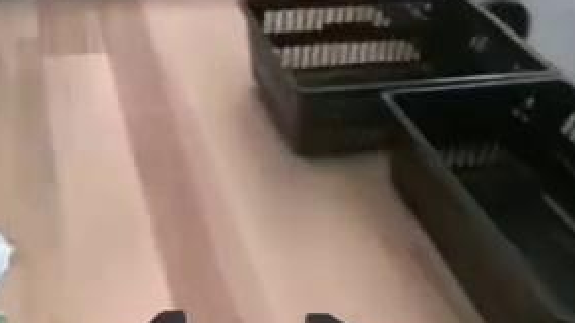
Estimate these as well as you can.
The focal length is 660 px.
### What's the depth to the spot at (571,236)?
[a] 37cm [b] 64cm
a

### Is the spot at (519,106) less than 93cm out from the lens?
[a] No [b] Yes
b

### Range to the spot at (137,13)?
[a] 34cm [b] 51cm
b

### Which one is less deep in the scene, the spot at (257,321) or the spot at (330,244)?
[a] the spot at (257,321) [b] the spot at (330,244)
a

